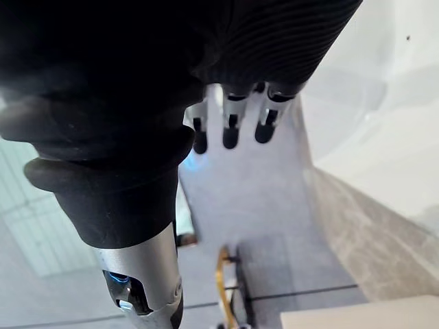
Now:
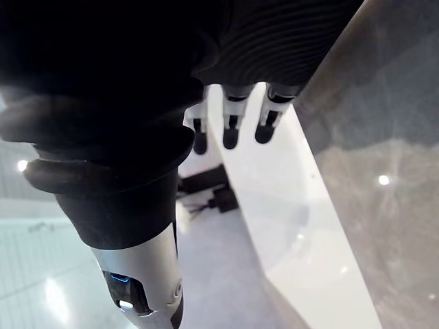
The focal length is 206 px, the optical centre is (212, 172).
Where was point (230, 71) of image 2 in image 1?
on the gripper
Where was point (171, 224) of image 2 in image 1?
on the gripper
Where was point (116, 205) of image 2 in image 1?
on the gripper
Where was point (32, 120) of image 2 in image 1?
on the gripper
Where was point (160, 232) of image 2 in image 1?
on the gripper
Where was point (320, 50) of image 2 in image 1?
on the gripper
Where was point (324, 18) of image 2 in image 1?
on the gripper
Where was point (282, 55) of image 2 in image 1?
on the gripper
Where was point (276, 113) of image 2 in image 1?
on the gripper
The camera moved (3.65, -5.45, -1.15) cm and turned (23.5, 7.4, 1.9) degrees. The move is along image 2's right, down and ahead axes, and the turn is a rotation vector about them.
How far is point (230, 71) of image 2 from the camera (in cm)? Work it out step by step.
In image 1: it moves with the camera, so can't triangulate
Estimated depth ≈ 7.5 cm
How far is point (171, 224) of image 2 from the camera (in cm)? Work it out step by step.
In image 1: it moves with the camera, so can't triangulate
Estimated depth ≈ 7.8 cm
